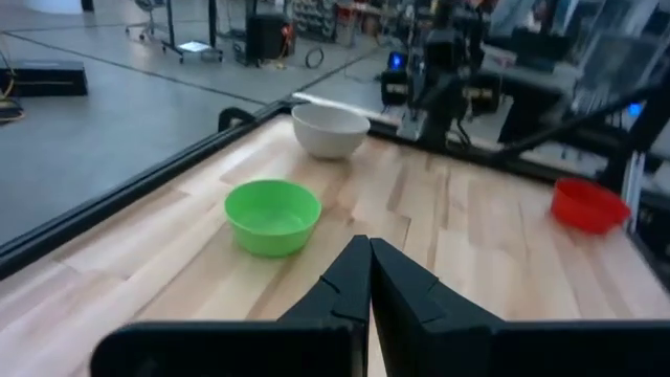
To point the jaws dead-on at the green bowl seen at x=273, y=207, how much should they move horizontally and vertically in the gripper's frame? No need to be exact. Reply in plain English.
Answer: The alignment correction needed for the green bowl seen at x=273, y=207 in the end effector's frame is 102 mm to the left and 129 mm down.
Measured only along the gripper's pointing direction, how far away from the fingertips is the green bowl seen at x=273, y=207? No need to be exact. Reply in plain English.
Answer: Projected onto the approach axis, the distance from the fingertips to the green bowl seen at x=273, y=207 comes to 346 mm.
